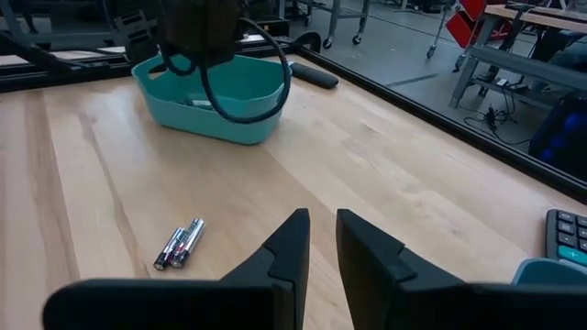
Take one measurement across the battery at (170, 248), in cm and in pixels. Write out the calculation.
Actual span: about 4.4 cm
Endpoints: (157, 269), (183, 229)
Apparent span = sqrt((183 - 157)^2 + (269 - 229)^2) = 48 px
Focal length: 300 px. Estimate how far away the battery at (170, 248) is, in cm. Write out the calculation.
Distance = focal length * actual span / apparent span = 300 * 4.4 / 48 = 27.5 cm
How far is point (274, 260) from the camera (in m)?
0.066
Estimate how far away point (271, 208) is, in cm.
33.1
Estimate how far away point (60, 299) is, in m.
0.035
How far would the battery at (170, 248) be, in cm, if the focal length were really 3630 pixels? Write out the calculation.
Distance = focal length * actual span / apparent span = 3630 * 4.4 / 48 = 332.8 cm
